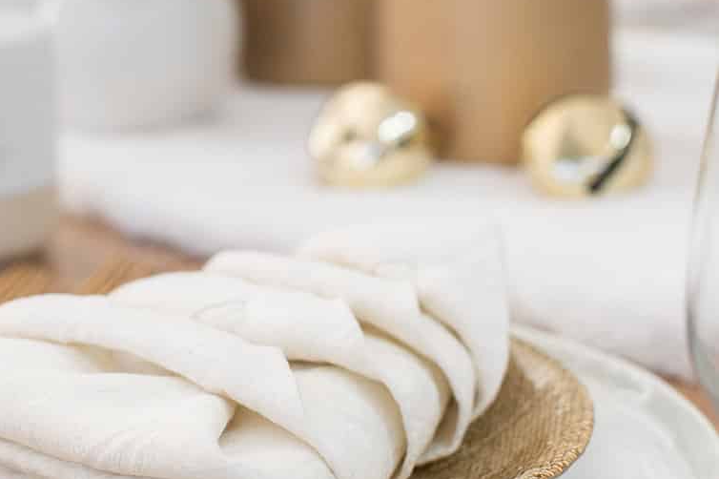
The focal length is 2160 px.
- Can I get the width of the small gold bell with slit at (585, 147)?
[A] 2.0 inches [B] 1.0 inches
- A
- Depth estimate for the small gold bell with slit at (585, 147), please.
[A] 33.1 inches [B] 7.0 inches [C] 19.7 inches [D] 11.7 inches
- A
